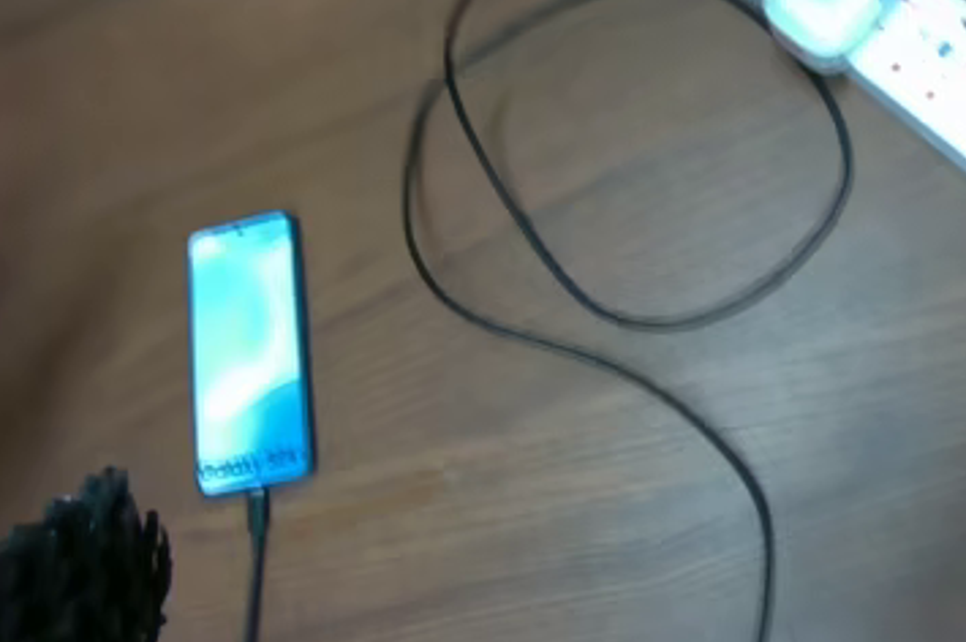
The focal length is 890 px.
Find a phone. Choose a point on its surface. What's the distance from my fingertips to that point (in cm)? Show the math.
Where the fingertips would meet: at (607, 541), depth ≈ 9.5 cm
Phone: at (246, 257), depth ≈ 53.7 cm
Ahead = object depth - fingertip depth = 53.7 - 9.5 = 44.2 cm
Right of the fingertips ≈ -22.1 cm
Down from the fingertips ≈ -1.0 cm
Total distance = √(ahead² + right² + down²) = √(44.2² + (-22.1)² + (-1.0)²) = 49.4 cm
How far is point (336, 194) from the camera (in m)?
0.54
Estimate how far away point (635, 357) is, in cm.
47.0
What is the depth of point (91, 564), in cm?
8.0
